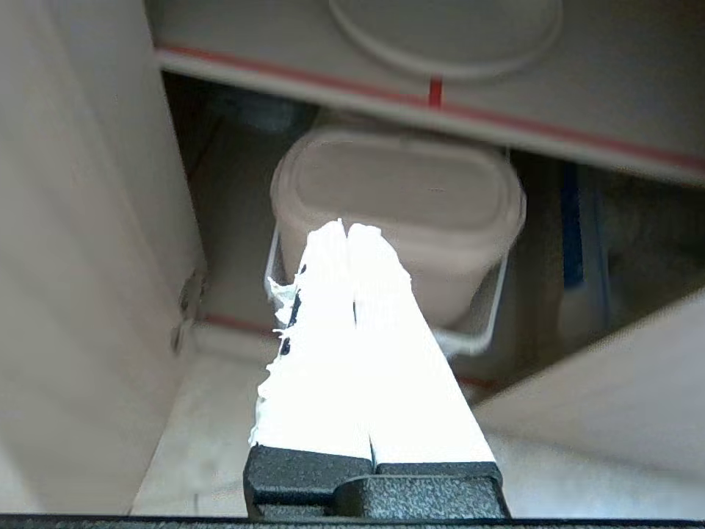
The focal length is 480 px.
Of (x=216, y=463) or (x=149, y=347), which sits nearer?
(x=149, y=347)

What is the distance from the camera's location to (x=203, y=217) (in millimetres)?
766

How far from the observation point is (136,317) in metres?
0.436

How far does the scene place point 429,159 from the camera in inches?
18.80

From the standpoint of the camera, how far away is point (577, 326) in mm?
575

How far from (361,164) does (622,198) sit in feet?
1.179

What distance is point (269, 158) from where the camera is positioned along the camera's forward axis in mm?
835

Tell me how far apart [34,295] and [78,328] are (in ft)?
0.231

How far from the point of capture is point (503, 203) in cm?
45.2

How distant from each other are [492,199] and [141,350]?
14.87 inches

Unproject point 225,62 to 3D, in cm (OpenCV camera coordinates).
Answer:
(-10.1, -15.9, 36.7)

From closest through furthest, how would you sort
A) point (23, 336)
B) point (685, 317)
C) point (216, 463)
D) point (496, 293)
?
point (23, 336) → point (685, 317) → point (496, 293) → point (216, 463)

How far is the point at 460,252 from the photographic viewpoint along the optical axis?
439mm

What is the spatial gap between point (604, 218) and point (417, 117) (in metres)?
0.347

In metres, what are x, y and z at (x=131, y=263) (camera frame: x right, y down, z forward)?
(-0.191, -0.001, 0.395)

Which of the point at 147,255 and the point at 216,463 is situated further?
the point at 216,463

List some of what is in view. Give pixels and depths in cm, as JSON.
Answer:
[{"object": "dish", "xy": [445, 37], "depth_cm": 40.0}]

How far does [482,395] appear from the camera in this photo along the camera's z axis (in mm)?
627
